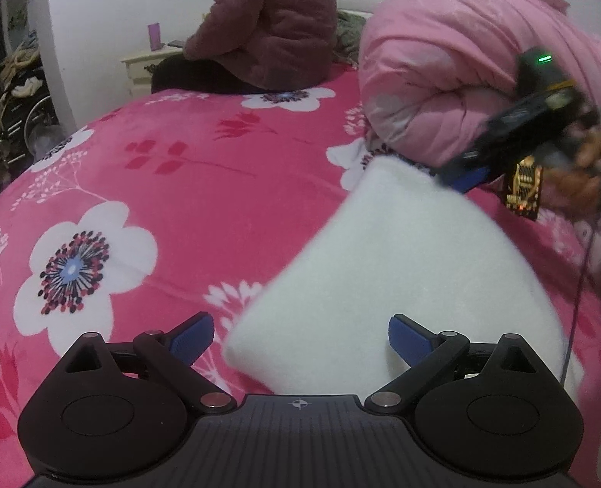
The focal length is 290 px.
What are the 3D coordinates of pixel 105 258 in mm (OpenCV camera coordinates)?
(-227, 16, 282)

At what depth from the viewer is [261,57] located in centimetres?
60.0

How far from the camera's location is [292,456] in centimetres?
4.2

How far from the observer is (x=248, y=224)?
0.324 metres

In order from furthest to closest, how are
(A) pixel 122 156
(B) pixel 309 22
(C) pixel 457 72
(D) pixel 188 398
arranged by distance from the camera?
(B) pixel 309 22
(A) pixel 122 156
(C) pixel 457 72
(D) pixel 188 398

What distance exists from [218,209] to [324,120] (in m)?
0.314

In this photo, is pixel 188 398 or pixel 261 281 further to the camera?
pixel 261 281

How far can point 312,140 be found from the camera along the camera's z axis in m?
0.466

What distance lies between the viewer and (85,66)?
0.983 metres

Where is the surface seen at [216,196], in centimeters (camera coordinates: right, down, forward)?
(-10.9, -6.1, 35.9)

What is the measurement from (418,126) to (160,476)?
0.434 meters

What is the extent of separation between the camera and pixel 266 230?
31.6 centimetres

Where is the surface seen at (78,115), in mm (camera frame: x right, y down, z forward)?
(-1221, -718, 1121)

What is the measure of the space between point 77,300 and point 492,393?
34.8 cm

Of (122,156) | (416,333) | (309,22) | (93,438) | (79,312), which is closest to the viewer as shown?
(93,438)

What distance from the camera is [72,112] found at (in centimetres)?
108.4

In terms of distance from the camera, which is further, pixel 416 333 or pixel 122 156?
pixel 122 156

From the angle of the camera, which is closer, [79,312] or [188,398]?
[188,398]

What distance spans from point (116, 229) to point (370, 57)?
0.414 meters

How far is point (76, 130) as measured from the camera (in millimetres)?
1149

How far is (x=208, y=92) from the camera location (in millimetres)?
684

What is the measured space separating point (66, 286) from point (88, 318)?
70 mm

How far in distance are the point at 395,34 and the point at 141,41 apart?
1.543 meters
